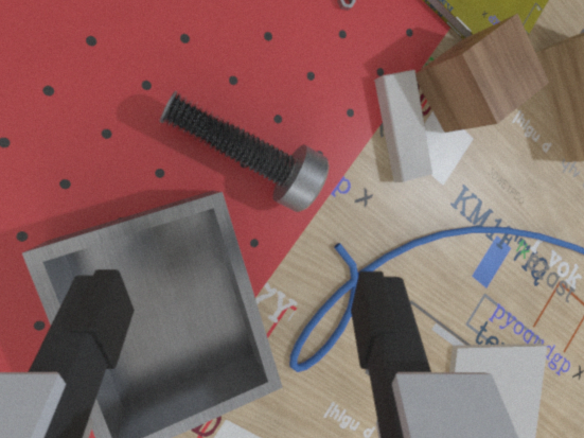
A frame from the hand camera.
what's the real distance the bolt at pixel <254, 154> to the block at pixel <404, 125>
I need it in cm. 10.7 cm
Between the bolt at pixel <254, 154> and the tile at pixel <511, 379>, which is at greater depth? the tile
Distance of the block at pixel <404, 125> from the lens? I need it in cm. 26.3 cm
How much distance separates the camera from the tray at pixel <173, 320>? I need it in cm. 23.8 cm
